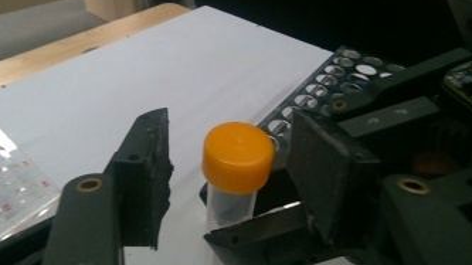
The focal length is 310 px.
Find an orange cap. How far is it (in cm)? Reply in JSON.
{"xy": [238, 158], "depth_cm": 8.7}
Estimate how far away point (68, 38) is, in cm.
52.7
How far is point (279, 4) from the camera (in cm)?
114.7
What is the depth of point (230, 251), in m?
0.099
